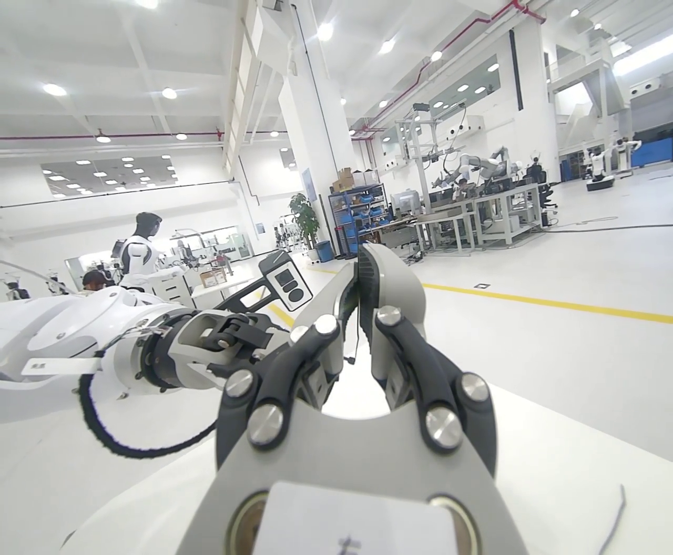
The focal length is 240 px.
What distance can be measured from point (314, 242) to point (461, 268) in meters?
3.434

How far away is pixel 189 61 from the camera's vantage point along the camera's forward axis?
3.952m

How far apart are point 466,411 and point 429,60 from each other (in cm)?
658.1

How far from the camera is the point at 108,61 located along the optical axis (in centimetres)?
357.9

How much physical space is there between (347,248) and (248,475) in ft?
16.581

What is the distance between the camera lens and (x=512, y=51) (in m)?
4.581

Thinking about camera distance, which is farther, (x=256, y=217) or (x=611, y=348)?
(x=256, y=217)

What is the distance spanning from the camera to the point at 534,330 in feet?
5.195

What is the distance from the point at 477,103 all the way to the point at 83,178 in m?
8.907

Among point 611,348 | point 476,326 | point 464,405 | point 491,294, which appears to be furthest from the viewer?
point 491,294

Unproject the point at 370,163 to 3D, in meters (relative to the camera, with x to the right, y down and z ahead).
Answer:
(0.364, -2.563, 6.201)

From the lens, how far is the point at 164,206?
5.652 m

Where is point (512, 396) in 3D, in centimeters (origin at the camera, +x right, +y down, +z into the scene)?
(24.7, 21.7, 37.1)

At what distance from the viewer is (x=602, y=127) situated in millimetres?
4579

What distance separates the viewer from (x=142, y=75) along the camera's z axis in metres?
3.996

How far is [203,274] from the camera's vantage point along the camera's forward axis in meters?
2.613

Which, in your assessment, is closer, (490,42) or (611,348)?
(611,348)
